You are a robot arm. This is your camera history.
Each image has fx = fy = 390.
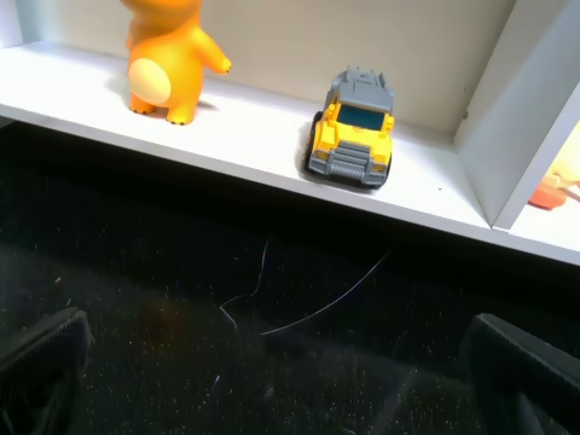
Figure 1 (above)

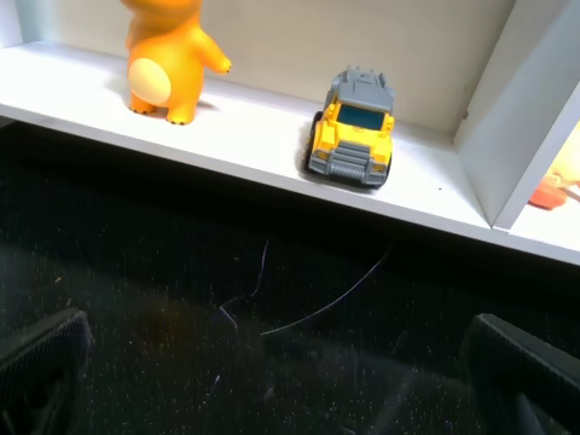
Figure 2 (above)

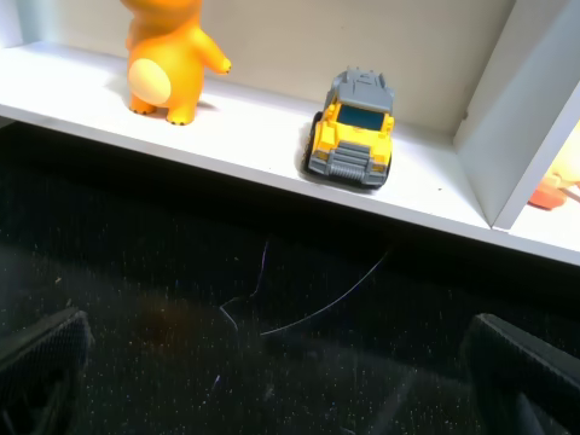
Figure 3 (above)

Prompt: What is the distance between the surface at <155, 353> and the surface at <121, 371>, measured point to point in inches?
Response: 0.9

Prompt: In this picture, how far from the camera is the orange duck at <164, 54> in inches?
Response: 11.9

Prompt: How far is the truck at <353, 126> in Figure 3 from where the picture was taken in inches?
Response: 11.1

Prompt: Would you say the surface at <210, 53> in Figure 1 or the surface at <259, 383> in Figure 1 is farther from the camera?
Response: surface at <210, 53> in Figure 1

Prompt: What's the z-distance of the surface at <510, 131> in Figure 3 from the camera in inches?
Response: 12.4

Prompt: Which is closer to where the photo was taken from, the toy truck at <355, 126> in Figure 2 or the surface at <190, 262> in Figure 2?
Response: toy truck at <355, 126> in Figure 2

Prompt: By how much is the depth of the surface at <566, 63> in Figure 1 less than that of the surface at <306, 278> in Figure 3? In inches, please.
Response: 3.4

